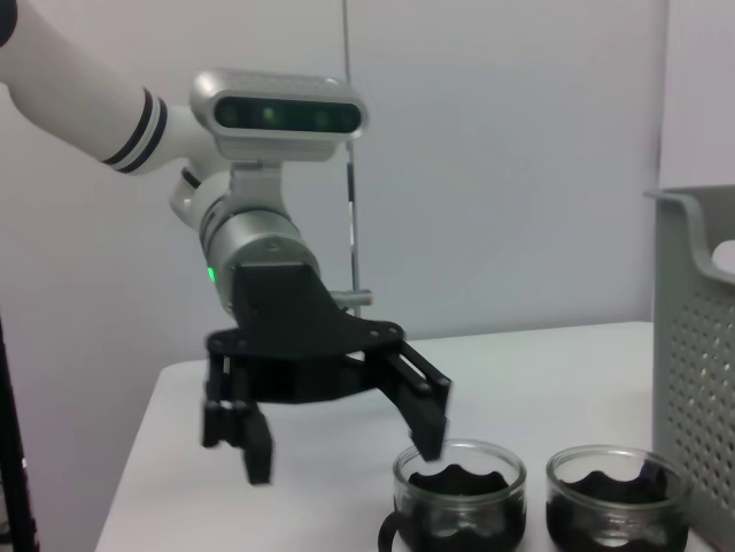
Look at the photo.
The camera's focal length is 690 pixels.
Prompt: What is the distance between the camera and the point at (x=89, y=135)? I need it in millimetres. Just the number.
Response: 466

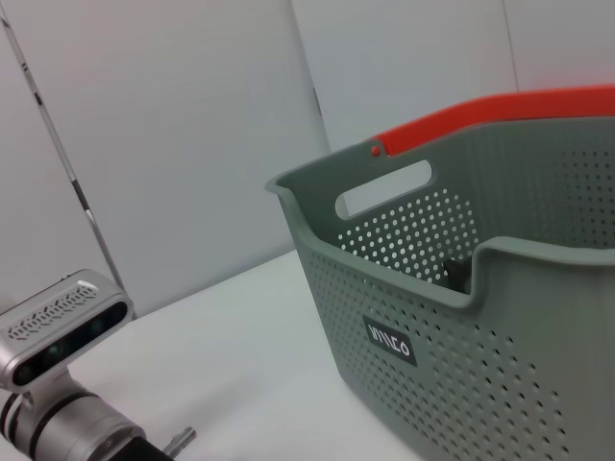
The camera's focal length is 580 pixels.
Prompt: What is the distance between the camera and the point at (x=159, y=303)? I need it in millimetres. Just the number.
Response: 877

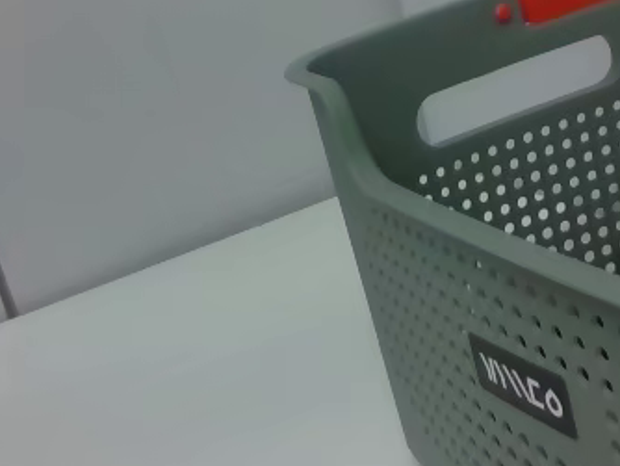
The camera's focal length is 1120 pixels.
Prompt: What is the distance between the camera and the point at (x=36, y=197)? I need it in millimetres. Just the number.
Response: 856

